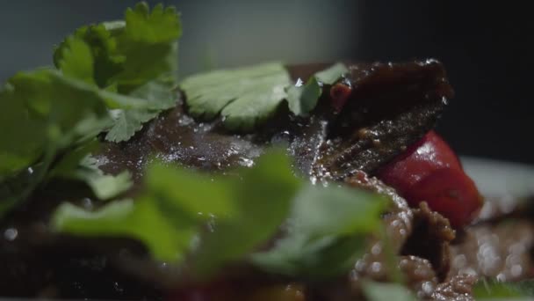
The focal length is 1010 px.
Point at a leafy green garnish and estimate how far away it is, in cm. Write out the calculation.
Position in the image: (239, 220)
Edge pixels: (57, 212), (378, 225)
Size in pixels = √((378 - 57)² + (225 - 212)²) = 321 px
Physical size ≈ 3.8 cm
Distance = focal length × physical size / size in pixels = 1010 × 3.8 / 321 = 12.0 cm
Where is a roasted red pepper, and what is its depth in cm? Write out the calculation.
Position in the image: (434, 179)
Edge pixels: (399, 156), (476, 210)
Size in pixels = √((476 - 399)² + (210 - 156)²) = 94 px
Physical size ≈ 1.6 cm
Distance = focal length × physical size / size in pixels = 1010 × 1.6 / 94 = 17.2 cm
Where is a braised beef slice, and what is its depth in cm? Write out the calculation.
Position in the image: (385, 114)
Edge pixels: (320, 172), (439, 63)
Size in pixels = √((439 - 320)² + (172 - 63)²) = 161 px
Physical size ≈ 2.6 cm
Distance = focal length × physical size / size in pixels = 1010 × 2.6 / 161 = 16.3 cm
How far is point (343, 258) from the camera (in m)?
0.125
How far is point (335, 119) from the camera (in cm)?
16.3
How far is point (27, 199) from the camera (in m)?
0.140
